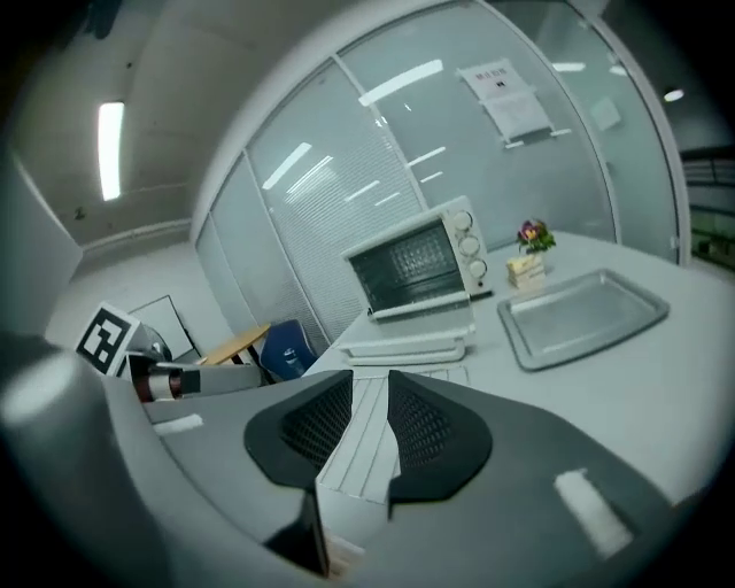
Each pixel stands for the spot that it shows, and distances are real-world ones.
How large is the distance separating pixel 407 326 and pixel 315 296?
39.74 inches

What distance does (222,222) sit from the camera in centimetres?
156.0

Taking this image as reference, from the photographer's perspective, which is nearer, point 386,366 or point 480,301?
point 386,366

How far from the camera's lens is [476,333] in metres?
0.323

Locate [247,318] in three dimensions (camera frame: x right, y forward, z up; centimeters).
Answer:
(-159.6, 198.0, -38.9)

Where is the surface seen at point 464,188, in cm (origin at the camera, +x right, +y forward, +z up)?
(46.9, 72.4, 49.5)

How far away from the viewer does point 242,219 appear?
4.584 ft

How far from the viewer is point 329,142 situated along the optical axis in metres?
0.872

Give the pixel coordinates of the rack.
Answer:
(425, 372)

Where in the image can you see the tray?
(587, 312)

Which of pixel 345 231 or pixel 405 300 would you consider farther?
pixel 345 231

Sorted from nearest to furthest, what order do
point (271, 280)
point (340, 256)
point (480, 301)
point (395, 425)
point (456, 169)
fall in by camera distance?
1. point (395, 425)
2. point (480, 301)
3. point (340, 256)
4. point (456, 169)
5. point (271, 280)

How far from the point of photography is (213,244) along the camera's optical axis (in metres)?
1.793

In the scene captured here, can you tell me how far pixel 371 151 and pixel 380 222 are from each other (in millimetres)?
412

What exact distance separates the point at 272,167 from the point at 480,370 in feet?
5.424

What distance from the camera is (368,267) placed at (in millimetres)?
657

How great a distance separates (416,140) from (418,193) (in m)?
0.288

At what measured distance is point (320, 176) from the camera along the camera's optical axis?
3.193 feet

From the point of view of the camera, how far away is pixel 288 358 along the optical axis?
88.6cm
